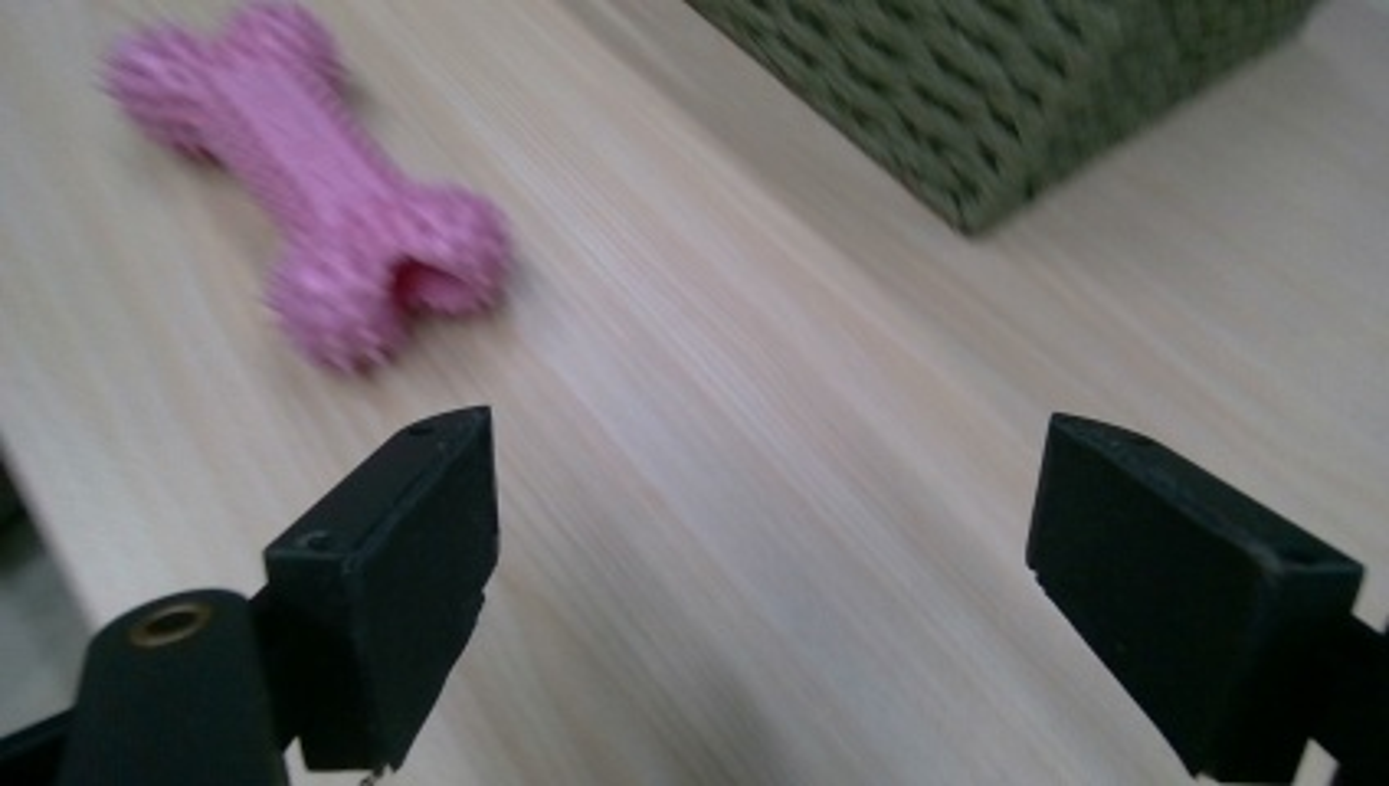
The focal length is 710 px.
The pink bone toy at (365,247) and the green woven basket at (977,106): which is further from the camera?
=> green woven basket
